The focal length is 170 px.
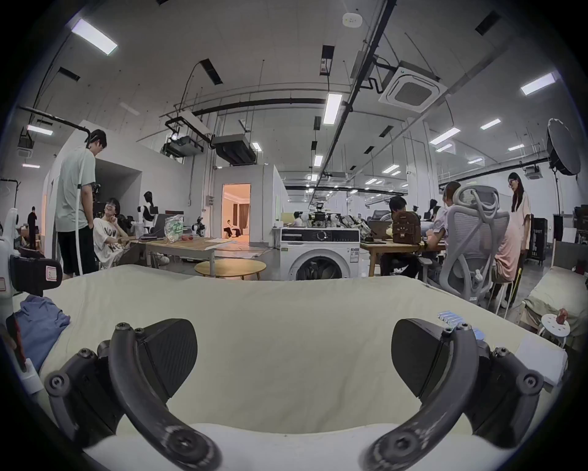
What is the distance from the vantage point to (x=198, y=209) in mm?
5379

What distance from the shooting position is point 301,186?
7.340 m

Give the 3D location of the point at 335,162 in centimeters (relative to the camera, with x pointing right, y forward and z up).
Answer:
(199.4, 779.0, 350.9)

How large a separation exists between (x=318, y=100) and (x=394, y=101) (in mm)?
1651

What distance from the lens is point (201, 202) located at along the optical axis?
5381mm

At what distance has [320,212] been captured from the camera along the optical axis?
249.4 cm

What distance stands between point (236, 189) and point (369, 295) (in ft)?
21.213

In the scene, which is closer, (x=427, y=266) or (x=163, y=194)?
(x=427, y=266)

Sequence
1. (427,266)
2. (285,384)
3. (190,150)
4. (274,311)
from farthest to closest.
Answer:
(190,150), (427,266), (274,311), (285,384)

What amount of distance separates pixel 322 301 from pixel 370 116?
7135 millimetres

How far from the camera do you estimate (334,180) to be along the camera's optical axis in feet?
24.999

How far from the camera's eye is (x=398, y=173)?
22.816 feet

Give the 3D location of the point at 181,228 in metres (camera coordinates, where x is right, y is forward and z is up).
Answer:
(-0.829, 1.114, 0.051)

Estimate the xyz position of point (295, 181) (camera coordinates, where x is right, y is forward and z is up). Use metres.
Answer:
(0.084, 7.739, 2.449)

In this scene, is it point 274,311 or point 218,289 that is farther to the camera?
point 218,289

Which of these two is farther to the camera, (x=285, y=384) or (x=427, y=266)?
(x=427, y=266)

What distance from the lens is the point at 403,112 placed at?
14.420ft

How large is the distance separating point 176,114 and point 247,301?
5.973 meters

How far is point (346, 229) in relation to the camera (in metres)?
1.236

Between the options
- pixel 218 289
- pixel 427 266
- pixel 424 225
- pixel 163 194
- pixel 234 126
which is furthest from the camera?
pixel 234 126

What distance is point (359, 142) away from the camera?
7226 millimetres

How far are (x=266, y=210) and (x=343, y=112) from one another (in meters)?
4.073

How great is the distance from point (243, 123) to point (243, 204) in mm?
3288
